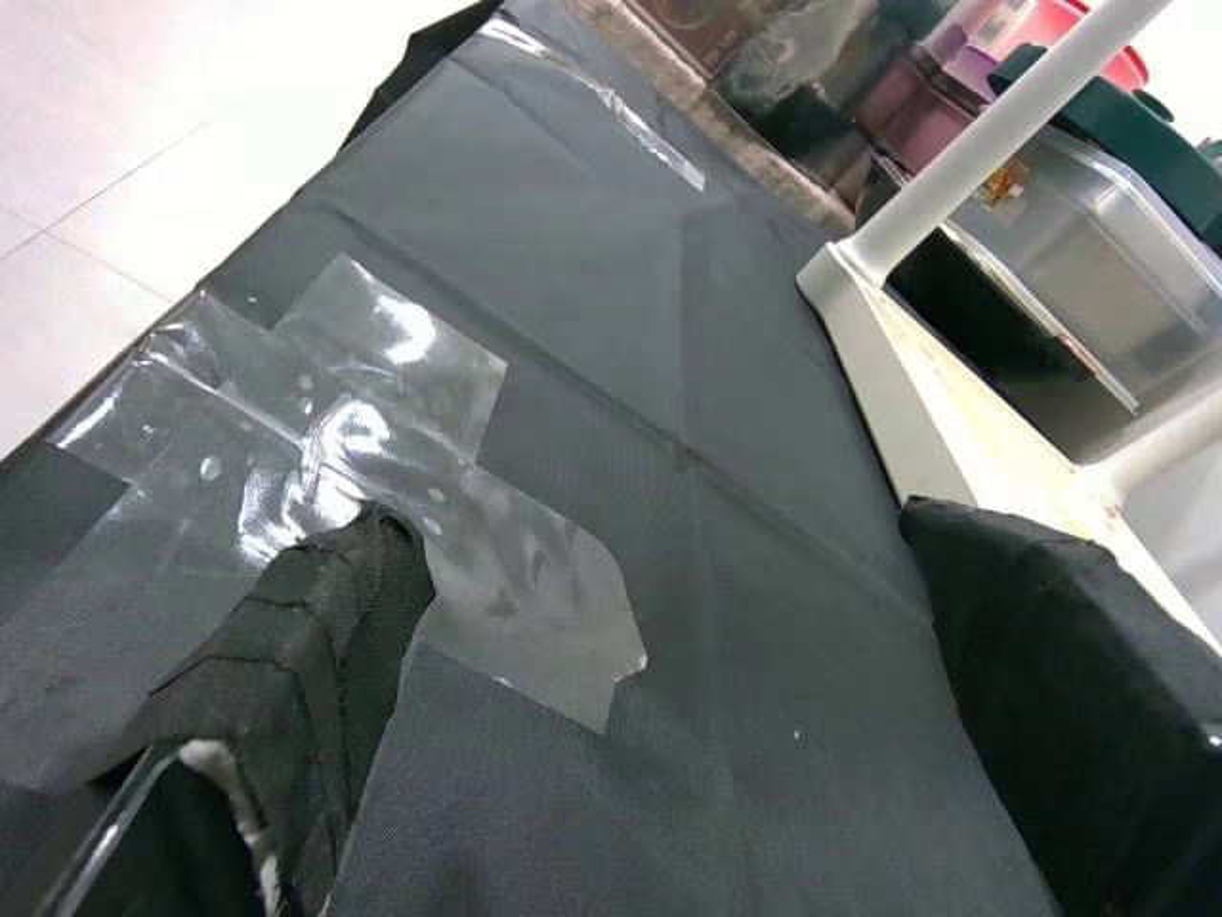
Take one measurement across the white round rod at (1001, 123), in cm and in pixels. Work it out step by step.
Physical span ≈ 3.3 cm
Edges: (988, 109), (1021, 144)
Span in the image = √((1021 − 988)² + (144 − 109)²) = 48 px
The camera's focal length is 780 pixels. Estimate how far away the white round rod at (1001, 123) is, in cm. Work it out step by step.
Depth = focal length × physical span / span in the image = 780 × 3.3 / 48 = 53.6 cm
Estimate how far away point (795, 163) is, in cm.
113.0
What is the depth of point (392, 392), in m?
0.204
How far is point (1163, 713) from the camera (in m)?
0.061
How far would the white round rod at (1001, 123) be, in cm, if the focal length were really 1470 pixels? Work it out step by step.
Depth = focal length × physical span / span in the image = 1470 × 3.3 / 48 = 101.1 cm
